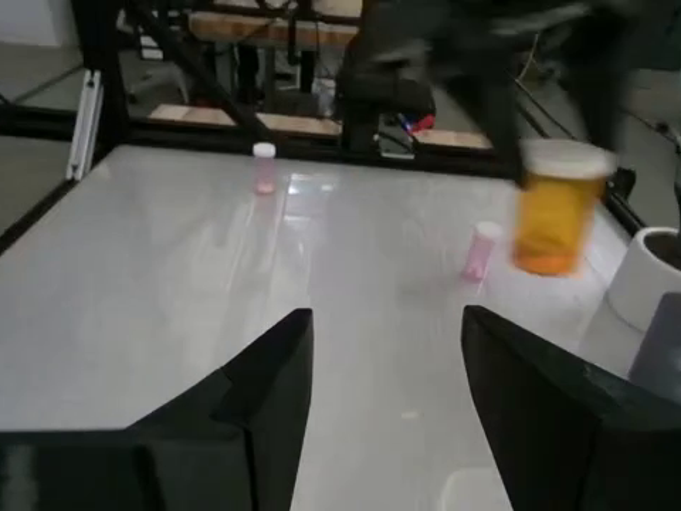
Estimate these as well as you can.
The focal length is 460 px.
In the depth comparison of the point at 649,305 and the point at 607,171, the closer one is the point at 607,171.
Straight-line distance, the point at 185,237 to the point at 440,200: 13.0 inches.
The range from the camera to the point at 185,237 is 20.1 inches.
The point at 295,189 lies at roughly 24.3 inches from the camera.
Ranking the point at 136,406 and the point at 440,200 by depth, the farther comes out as the point at 440,200.
